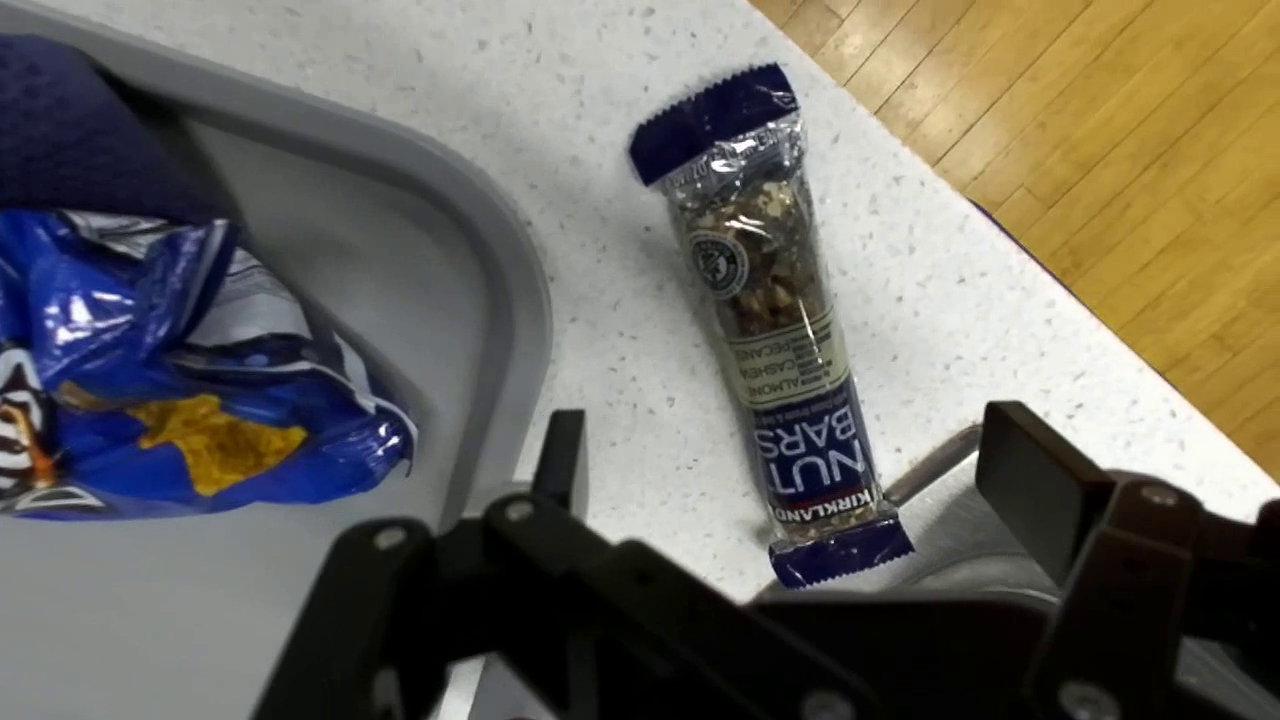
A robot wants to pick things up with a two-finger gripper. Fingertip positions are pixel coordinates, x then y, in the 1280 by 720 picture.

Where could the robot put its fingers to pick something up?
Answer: [[692, 378], [877, 322]]

